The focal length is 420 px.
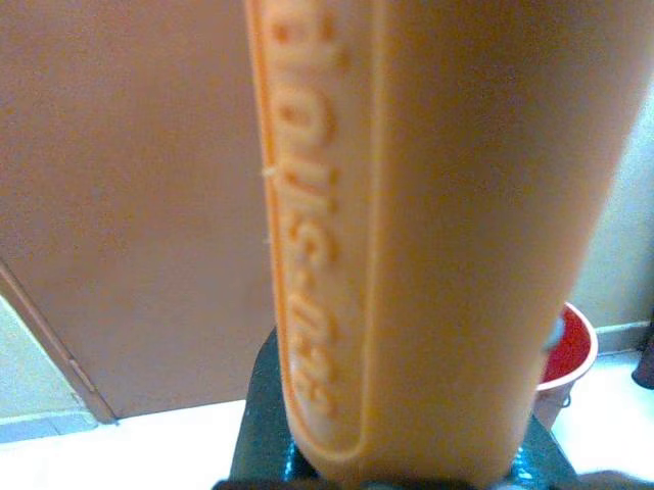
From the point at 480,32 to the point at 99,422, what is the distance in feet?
3.999

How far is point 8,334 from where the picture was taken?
0.853 meters

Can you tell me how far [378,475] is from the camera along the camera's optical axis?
0.209 ft

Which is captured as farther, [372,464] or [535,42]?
[372,464]

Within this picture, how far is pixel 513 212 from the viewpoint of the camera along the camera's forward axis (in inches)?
1.82

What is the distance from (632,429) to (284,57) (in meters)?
1.074

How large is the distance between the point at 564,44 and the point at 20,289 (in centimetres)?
96.8

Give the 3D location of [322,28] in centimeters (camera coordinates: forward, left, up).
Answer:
(4.3, 0.1, 2.3)

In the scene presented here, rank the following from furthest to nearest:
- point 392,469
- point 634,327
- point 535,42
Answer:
point 634,327, point 392,469, point 535,42

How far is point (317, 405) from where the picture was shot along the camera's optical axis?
0.065 metres

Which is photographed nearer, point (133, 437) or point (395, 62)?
point (395, 62)

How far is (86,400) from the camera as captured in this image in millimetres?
965

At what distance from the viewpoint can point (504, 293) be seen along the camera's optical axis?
0.164 ft

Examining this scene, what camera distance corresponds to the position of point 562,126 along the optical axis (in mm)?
43

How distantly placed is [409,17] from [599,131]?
24 mm

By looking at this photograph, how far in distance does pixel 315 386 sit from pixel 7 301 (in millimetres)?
962

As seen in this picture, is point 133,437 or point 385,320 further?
point 133,437

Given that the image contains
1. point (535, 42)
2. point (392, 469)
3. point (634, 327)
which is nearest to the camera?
point (535, 42)

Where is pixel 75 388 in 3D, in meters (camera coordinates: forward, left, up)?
(0.937, 0.588, -0.327)

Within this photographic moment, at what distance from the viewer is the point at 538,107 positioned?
1.64 inches

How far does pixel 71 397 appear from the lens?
97.9 centimetres

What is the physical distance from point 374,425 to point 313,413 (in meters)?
0.011

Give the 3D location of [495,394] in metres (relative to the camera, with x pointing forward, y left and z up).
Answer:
(0.057, -0.022, -0.021)
